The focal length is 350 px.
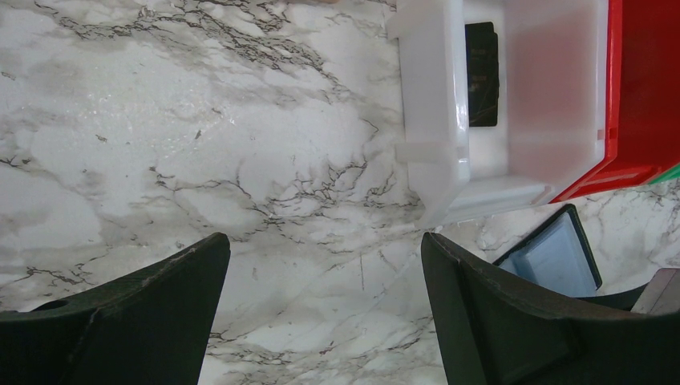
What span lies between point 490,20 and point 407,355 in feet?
0.95

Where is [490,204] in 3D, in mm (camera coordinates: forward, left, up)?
(257, -109, -6)

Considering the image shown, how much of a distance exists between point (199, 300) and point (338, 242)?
0.16 m

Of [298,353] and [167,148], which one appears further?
[298,353]

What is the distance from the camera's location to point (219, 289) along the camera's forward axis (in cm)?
13.7

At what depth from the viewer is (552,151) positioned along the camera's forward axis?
0.26 metres

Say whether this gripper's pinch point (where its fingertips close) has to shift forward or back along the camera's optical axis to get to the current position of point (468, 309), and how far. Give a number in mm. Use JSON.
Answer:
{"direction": "back", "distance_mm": 51}

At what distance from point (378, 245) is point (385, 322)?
2.63 inches

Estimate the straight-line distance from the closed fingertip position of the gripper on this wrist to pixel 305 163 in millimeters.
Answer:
113

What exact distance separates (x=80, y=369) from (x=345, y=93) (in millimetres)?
224

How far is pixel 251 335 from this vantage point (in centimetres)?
25.5

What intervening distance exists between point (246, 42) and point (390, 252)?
7.36 inches

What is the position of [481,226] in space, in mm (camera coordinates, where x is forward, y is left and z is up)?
(307, -122, -27)

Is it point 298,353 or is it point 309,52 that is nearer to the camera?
point 309,52

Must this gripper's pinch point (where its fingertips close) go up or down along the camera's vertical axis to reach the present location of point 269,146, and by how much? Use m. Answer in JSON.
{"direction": "up", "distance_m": 0.054}

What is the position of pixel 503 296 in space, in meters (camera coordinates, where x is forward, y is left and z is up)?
(0.081, -0.037, -0.023)

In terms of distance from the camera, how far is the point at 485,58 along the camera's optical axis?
0.28 metres

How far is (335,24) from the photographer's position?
24.5cm

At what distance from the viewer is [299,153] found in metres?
0.25

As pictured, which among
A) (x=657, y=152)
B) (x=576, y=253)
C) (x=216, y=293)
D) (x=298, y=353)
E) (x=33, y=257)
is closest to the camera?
(x=216, y=293)

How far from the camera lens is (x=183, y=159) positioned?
0.741ft

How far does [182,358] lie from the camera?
104 millimetres

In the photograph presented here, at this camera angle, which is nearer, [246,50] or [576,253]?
[246,50]

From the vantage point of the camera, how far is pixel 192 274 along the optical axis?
110mm

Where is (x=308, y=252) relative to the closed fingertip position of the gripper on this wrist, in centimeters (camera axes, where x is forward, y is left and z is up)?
(11.1, 1.9, -2.3)

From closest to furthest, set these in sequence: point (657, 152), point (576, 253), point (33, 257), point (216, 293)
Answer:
point (216, 293)
point (33, 257)
point (657, 152)
point (576, 253)

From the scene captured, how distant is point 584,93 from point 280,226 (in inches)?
8.96
